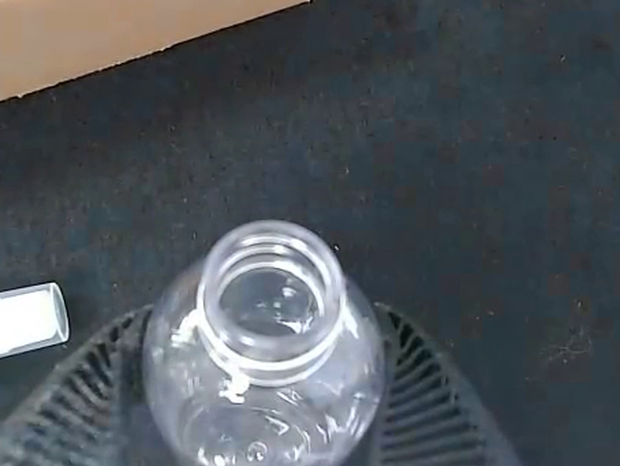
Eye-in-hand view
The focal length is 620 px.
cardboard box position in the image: (73,6)
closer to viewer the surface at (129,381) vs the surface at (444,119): surface at (129,381)
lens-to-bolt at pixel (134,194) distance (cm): No bolt in this image.
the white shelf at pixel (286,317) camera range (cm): Can't see any white shelf.
